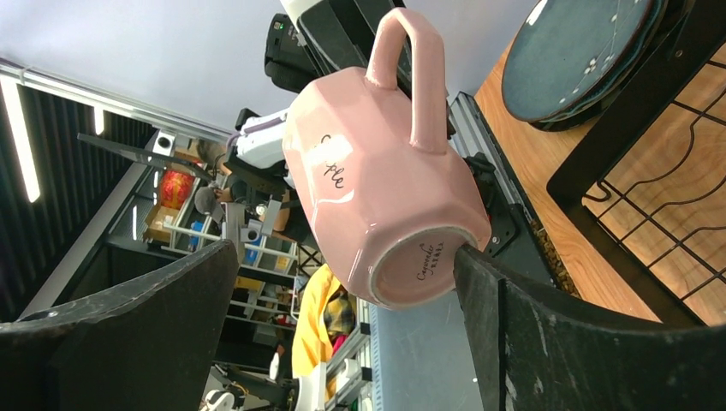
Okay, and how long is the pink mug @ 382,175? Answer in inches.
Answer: ~4.5 inches
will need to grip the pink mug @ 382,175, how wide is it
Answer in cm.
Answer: ~6.8 centimeters
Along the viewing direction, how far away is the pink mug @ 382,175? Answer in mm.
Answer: ~134 millimeters
